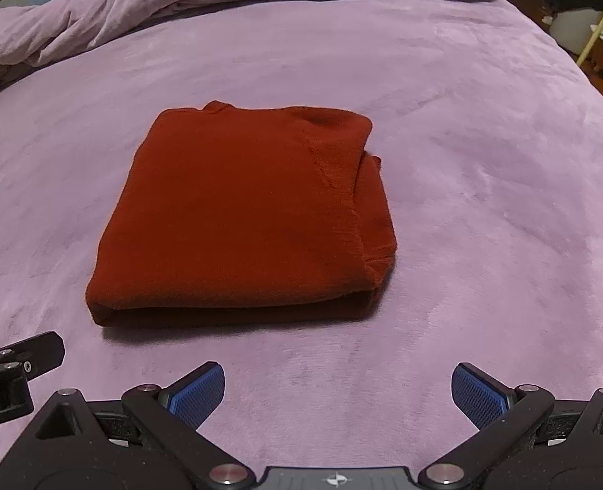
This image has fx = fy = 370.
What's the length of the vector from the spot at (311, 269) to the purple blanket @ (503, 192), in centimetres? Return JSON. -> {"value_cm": 21.5}
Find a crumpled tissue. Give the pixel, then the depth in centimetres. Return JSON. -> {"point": null, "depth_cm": null}
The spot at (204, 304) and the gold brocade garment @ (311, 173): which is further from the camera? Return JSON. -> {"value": null}
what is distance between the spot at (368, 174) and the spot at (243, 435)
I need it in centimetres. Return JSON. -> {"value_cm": 23.3}
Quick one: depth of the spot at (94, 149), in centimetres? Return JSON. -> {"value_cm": 45.2}
